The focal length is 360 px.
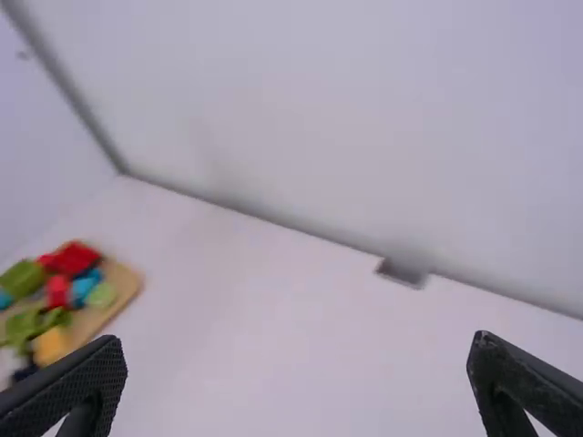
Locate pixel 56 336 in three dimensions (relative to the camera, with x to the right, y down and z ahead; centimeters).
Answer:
(-33.8, 16.2, 50.5)

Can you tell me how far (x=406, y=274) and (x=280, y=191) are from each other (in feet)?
0.768

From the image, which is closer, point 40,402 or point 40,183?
point 40,402

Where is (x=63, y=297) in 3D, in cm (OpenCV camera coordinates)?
(-36.7, 11.9, 56.7)

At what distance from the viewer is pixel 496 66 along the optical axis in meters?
0.290

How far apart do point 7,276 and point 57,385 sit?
68.7 centimetres

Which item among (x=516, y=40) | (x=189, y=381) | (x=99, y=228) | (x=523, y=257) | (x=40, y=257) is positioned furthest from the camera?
(x=99, y=228)

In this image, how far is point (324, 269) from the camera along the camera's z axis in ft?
1.679

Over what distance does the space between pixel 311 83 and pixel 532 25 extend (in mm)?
215

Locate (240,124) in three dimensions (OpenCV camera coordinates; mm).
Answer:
(-78, -146, 530)

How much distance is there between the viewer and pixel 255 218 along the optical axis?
64.0cm

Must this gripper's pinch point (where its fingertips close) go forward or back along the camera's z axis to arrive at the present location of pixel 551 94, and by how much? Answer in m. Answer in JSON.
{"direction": "forward", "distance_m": 0.185}

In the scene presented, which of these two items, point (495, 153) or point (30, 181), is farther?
point (30, 181)

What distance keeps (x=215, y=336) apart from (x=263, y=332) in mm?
67

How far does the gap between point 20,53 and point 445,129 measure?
0.781 m

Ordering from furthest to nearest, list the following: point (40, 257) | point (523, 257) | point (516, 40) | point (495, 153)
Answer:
point (40, 257) > point (523, 257) > point (495, 153) > point (516, 40)

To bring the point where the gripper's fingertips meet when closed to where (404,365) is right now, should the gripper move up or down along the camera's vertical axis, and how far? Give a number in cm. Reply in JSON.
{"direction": "down", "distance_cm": 12.0}

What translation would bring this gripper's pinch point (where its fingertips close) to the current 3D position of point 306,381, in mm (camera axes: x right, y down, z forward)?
(15, 143, 302)

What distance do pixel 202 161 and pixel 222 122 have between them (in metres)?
0.135

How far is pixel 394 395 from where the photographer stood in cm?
36.4

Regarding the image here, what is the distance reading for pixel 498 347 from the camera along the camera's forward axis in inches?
3.19

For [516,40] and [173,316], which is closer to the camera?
[516,40]

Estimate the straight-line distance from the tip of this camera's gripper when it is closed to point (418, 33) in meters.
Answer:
0.313

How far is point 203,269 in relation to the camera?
0.571 metres

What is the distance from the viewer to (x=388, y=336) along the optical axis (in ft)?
1.356

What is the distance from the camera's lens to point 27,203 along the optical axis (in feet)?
2.458

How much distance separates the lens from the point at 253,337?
0.457 meters
